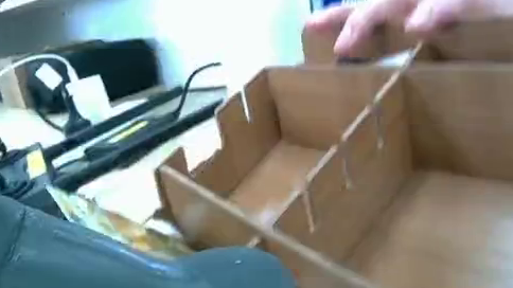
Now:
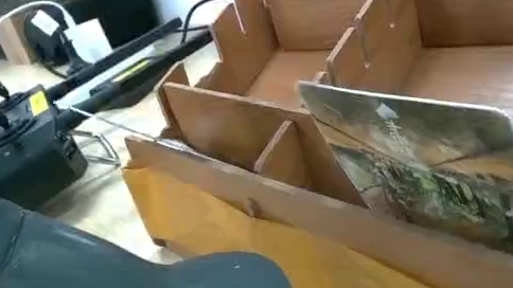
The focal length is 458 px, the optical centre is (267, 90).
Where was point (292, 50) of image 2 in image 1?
[293, 143]
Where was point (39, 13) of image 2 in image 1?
[44, 66]
